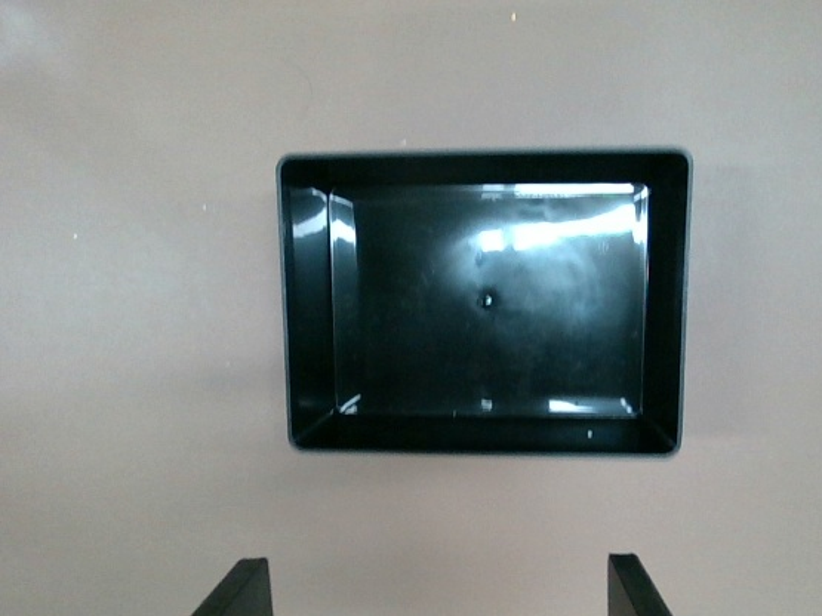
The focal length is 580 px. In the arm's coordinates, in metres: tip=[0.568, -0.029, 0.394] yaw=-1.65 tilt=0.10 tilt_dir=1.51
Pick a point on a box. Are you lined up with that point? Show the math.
Box: pixel (485, 302)
Where the gripper would land: (502, 370)
Gap right in the picture ≈ -0.016 m
Gap up in the picture ≈ 0.066 m
Picture right, in the arm's axes = (cos(yaw), sin(yaw)) = (cos(-1.65), sin(-1.65)) = (-0.079, -0.997)
Picture up, in the arm's axes = (-sin(yaw), cos(yaw)) = (0.997, -0.079)
Move = gap right × picture right + gap up × picture up = -0.016 × (-0.079, -0.997) + 0.066 × (0.997, -0.079) = (0.067, 0.011) m
New position = tip + move = (0.568, -0.029) + (0.067, 0.011) = (0.635, -0.018) m
Distance to move = √(0.067² + 0.011²) = 0.068 m
Lined up (within 0.02 m)? 0.068 ≥ 0.02, so no
